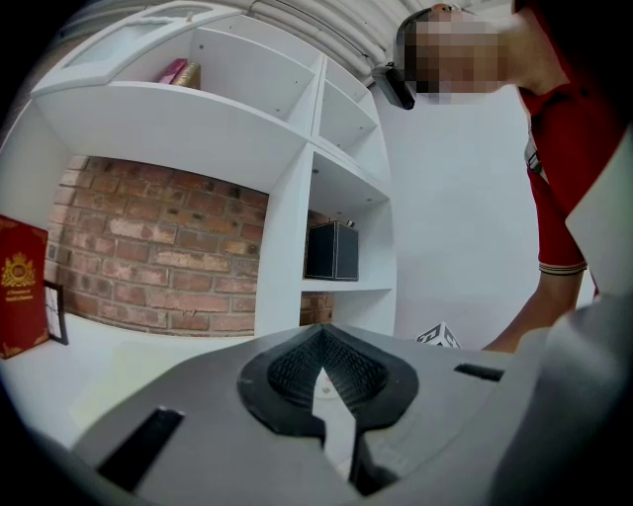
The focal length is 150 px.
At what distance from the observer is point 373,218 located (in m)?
0.432

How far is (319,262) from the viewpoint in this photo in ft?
1.000

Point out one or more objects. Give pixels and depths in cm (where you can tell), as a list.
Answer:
- red book (21, 287)
- black box (330, 250): 28.8 cm

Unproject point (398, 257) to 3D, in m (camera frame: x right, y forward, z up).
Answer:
(0.409, 0.711, -0.027)

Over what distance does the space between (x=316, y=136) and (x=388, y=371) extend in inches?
13.54

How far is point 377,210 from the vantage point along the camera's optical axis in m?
0.423

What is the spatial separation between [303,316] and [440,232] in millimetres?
698

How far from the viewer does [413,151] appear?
0.683m

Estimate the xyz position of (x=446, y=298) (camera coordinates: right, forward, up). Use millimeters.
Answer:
(540, 500, -197)

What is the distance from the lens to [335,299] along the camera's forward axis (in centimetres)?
52.0

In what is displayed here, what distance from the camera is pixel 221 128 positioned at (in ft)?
0.645

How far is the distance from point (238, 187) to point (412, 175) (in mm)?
850

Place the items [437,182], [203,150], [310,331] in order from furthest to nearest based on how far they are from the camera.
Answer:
[437,182], [203,150], [310,331]

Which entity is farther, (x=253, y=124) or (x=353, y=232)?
(x=353, y=232)

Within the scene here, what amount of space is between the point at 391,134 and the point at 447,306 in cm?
108.9

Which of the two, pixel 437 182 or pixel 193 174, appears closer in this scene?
pixel 193 174

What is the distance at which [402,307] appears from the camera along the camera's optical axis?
648mm

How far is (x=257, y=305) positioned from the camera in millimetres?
352
